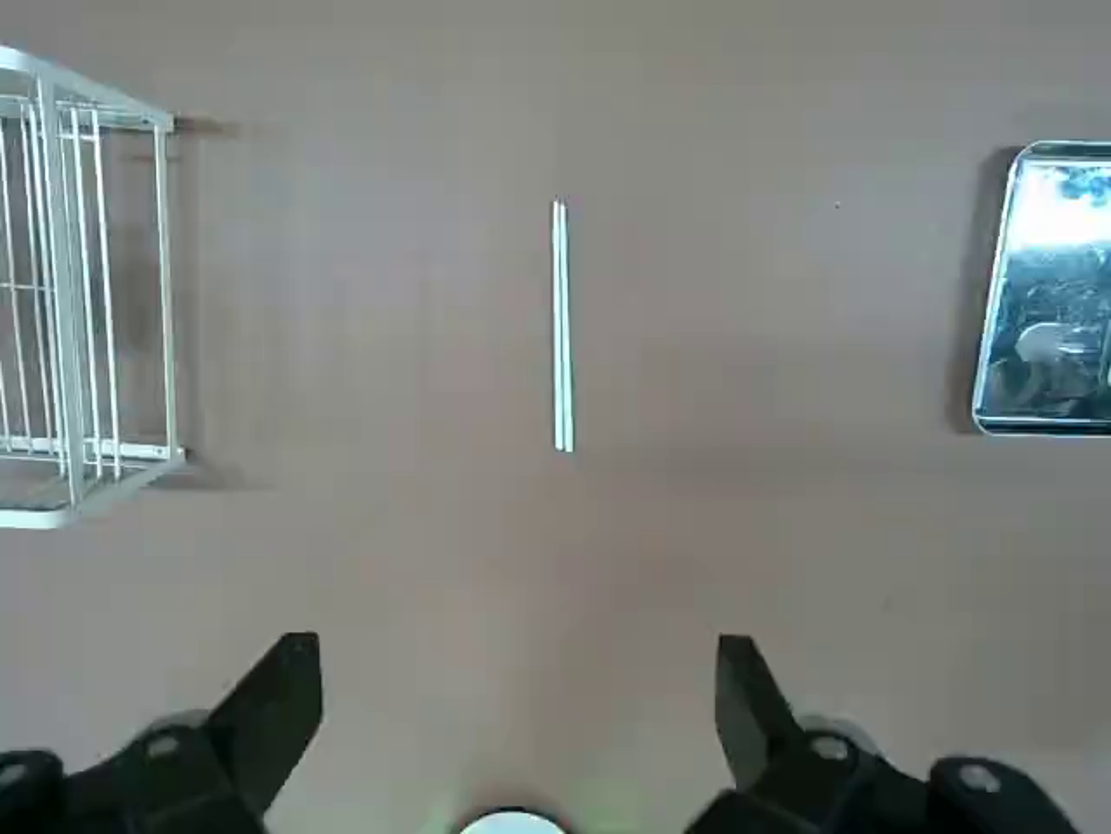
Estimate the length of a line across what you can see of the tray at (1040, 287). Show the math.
Physical span ≈ 26.6 cm
Edges: (1039, 141), (1039, 435)
Span in pixels = 435 - 141 = 294 px
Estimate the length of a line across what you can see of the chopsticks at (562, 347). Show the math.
Physical span ≈ 23.2 cm
Edges: (561, 200), (564, 452)
Span in pixels = sqrt((564 - 561)^2 + (452 - 200)^2) = 252 px
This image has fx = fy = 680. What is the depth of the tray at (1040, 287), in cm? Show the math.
Distance = focal length * physical span / span in pixels = 680 * 26.6 / 294 = 61.5 cm
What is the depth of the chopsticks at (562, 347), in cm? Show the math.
Distance = focal length * physical span / span in pixels = 680 * 23.2 / 252 = 62.6 cm
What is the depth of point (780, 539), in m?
0.670
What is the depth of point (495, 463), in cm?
65.1
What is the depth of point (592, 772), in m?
0.721
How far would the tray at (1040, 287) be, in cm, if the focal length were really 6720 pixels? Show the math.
Distance = focal length * physical span / span in pixels = 6720 * 26.6 / 294 = 608.0 cm
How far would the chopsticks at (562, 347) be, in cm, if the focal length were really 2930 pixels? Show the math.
Distance = focal length * physical span / span in pixels = 2930 * 23.2 / 252 = 269.7 cm
